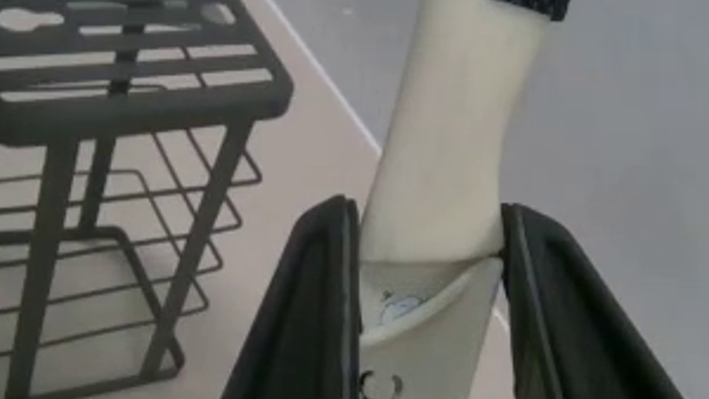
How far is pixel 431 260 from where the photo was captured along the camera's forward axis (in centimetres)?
11.0

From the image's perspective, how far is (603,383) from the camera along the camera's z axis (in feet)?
0.29

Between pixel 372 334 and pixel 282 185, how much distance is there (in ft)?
1.93

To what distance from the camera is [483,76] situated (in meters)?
0.11

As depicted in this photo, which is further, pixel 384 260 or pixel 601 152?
pixel 601 152

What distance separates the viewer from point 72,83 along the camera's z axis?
30.0cm

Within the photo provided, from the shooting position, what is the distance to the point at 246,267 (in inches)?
23.72

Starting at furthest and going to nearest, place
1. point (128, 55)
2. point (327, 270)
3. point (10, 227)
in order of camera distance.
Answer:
1. point (10, 227)
2. point (128, 55)
3. point (327, 270)

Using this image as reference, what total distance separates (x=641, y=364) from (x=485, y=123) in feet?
0.13

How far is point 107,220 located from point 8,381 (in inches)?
7.42

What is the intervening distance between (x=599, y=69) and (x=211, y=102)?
38.3 cm

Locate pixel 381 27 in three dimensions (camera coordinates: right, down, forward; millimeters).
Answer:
(27, -170, 779)

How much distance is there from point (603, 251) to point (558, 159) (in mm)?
85

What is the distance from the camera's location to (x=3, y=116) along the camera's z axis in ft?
0.89

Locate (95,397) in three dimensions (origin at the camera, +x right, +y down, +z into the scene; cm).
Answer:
(-15.2, 11.7, 45.1)

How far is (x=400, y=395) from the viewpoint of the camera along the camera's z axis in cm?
11.6

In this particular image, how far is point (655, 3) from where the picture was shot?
0.57m

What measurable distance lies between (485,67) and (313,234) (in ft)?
0.11

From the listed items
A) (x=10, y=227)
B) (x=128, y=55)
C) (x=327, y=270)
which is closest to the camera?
(x=327, y=270)

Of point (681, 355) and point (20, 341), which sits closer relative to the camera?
point (20, 341)

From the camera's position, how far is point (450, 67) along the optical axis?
0.11 meters

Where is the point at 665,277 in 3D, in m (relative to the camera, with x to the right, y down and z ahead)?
(0.229, 0.058, 0.563)

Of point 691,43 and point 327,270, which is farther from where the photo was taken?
point 691,43
